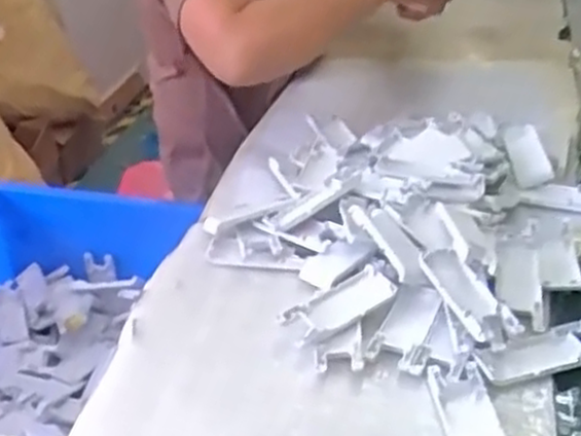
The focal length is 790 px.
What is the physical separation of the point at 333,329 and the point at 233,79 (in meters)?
0.368

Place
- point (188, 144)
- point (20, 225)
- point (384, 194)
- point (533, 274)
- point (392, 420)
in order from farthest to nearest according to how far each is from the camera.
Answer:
point (188, 144), point (20, 225), point (384, 194), point (533, 274), point (392, 420)

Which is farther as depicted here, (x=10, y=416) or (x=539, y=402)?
(x=10, y=416)

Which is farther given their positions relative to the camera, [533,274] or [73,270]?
[73,270]

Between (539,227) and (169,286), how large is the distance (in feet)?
1.216

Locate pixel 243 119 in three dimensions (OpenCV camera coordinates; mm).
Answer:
(-68, -142, 1143)

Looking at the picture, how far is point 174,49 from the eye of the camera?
111.7 centimetres

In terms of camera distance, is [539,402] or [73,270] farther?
[73,270]

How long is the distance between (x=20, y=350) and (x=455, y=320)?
60.0 centimetres

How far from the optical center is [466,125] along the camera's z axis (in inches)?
37.48

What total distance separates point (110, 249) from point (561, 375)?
0.623 m

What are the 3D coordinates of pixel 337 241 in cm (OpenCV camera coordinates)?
(4.5, 2.2, 75.7)

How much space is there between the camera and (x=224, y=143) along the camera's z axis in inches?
47.02

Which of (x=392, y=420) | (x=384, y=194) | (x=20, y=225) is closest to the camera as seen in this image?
(x=392, y=420)

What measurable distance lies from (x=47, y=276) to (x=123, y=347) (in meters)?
0.455

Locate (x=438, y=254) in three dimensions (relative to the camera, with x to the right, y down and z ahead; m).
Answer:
(0.132, 0.033, 0.715)

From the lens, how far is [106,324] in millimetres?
1058

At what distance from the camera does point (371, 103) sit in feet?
4.009

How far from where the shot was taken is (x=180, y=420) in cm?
61.3

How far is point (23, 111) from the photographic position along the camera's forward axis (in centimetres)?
216.9

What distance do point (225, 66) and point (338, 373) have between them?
41.8 cm

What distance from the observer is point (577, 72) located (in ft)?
3.979

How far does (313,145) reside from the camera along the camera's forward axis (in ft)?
3.020
